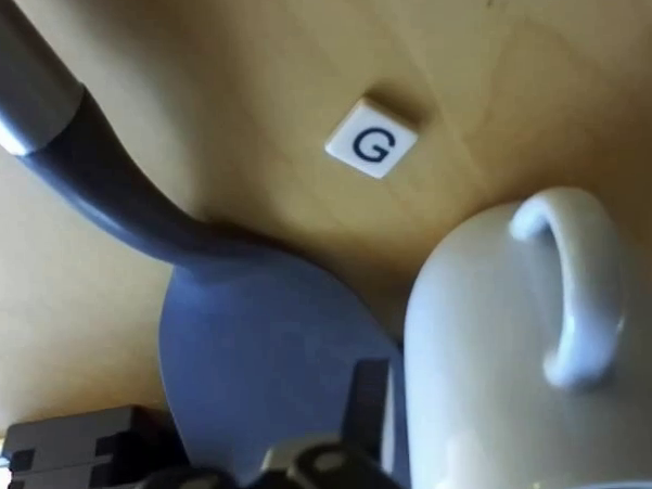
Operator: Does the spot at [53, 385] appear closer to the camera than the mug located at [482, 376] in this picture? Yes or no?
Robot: No.
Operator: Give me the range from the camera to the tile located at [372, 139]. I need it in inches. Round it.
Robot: Close to 8 in.
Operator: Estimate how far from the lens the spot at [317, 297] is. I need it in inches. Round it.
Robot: About 10 in.
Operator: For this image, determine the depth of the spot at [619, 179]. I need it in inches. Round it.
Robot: Maybe 9 in.
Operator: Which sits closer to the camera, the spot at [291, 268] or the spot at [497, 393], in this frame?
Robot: The spot at [497, 393] is closest.
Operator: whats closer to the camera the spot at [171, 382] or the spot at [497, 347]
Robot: the spot at [497, 347]
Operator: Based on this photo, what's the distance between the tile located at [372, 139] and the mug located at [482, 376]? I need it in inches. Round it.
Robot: approx 3 in
